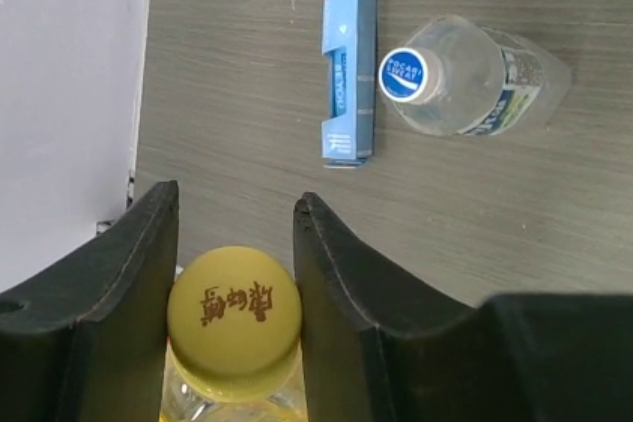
If someone blew on the bottle at (469,80) from the side facing away from the middle of the photo, which way would it drift in the image, left or right?
[A] right
[B] left
B
If a grasp were aimed at the exact centre of this view, on which side of the gripper would the bottle at (469,80) be, right or left?
[A] right
[B] left
A
